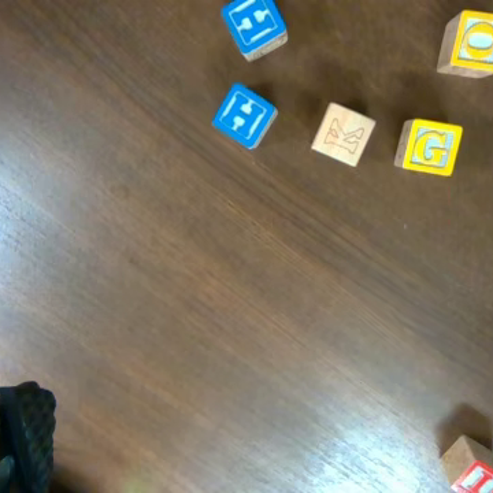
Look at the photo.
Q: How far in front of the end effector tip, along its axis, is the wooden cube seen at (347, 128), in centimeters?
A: 20.7 centimeters
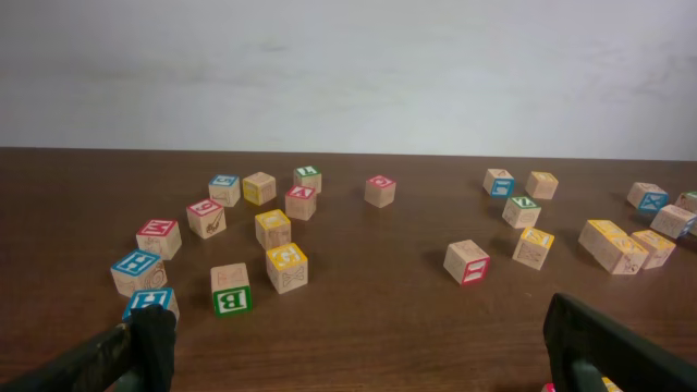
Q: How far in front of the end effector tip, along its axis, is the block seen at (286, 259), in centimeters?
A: 20.0 centimeters
